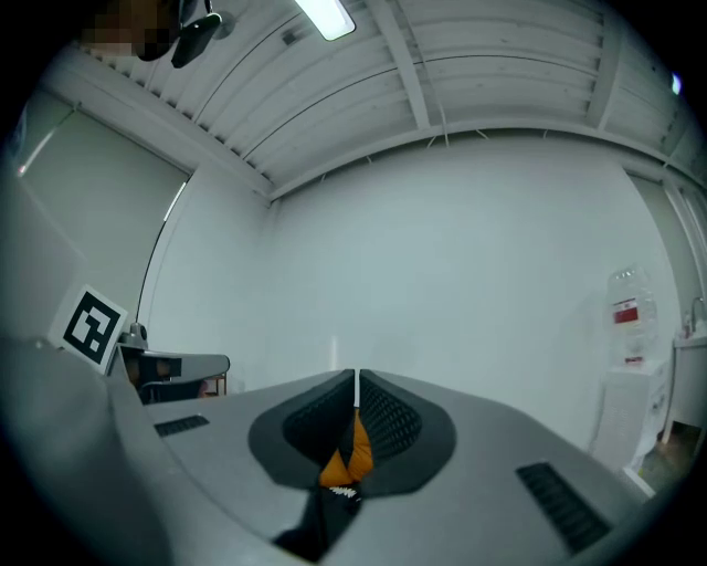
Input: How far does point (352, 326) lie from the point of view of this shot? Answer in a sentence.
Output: The depth is 113.4 centimeters.
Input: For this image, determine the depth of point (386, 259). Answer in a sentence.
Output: I'd estimate 118.4 centimeters.
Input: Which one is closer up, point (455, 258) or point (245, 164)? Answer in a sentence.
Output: I'd say point (455, 258).
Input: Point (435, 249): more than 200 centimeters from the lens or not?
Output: No
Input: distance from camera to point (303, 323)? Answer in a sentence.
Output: Its depth is about 132.3 centimeters.
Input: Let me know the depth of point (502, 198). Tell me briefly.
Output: Somewhere near 91.9 centimeters.
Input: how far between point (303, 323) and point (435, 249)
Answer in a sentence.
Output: It comes to 115.2 centimeters.
